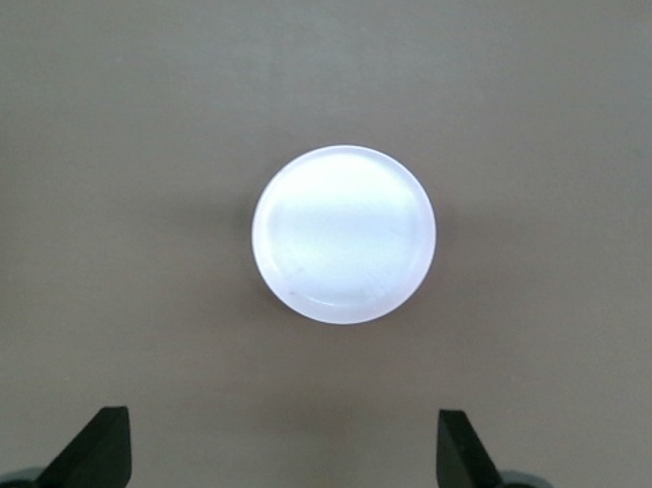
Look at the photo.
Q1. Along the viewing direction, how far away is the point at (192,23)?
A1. approximately 498 mm

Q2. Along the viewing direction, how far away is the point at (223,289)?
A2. approximately 556 mm

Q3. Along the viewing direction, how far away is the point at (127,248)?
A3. approximately 545 mm

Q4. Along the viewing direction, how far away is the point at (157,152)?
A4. approximately 524 mm

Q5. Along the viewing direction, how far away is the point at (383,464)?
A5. approximately 602 mm

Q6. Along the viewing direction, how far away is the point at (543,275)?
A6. approximately 556 mm

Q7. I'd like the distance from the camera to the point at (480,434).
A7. approximately 595 mm

